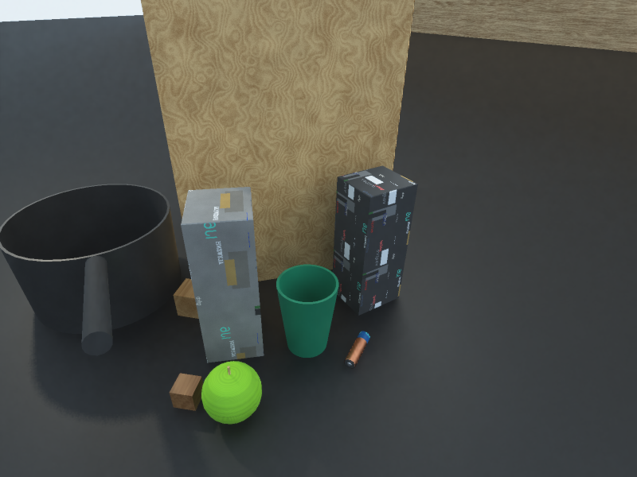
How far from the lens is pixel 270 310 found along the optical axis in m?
0.55

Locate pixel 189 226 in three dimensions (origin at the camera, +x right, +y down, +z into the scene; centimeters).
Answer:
(-11.9, -1.1, 37.0)

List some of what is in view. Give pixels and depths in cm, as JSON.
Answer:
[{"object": "pot", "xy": [87, 233], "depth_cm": 62.6}, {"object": "cup", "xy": [306, 316], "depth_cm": 43.2}, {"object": "box", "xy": [372, 235], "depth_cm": 47.8}]

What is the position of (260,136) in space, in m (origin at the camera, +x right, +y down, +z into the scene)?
(-0.070, -0.124, 0.485)

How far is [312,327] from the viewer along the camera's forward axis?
0.45 m

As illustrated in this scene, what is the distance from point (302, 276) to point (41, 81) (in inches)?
70.98

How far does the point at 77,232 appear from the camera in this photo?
2.017 ft

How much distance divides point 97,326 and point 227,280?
0.412 ft

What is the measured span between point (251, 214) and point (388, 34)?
0.27 meters

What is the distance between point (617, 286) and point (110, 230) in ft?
2.59

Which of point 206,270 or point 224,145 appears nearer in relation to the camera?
point 206,270

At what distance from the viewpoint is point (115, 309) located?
0.50 m

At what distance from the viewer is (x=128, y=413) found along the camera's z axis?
41.5 centimetres

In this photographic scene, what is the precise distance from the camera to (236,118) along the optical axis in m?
0.47

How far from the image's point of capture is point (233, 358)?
18.63 inches

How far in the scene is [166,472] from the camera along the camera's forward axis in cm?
36.6

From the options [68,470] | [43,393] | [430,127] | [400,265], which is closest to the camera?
[68,470]

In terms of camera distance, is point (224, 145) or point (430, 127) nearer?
point (224, 145)
